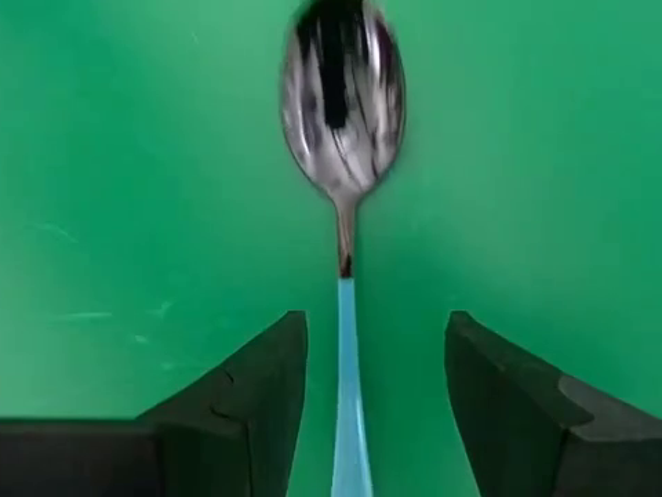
Operator: Depth estimate for the shiny grey metal bowl near (342, 95), please.
Options: 8.9 inches | 4.6 inches
Robot: 4.6 inches
Operator: The shiny grey metal bowl near (342, 95) to the point at (280, 123), how far?
Options: 0.3 inches | 0.5 inches | 1.0 inches | 1.8 inches
Robot: 1.0 inches
Operator: camera to the point at (148, 105) distance pls
Options: 1.6 inches | 5.6 inches | 10.4 inches | 3.0 inches
Robot: 5.6 inches
Operator: Can you tell how far the point at (466, 319) is from the camera?
Options: 4.0 inches | 2.0 inches | 7.7 inches | 1.0 inches
Robot: 4.0 inches
Operator: how far away is the point at (280, 123) from the camera in this shot
Options: 2.8 inches | 9.9 inches | 1.5 inches | 5.3 inches
Robot: 5.3 inches
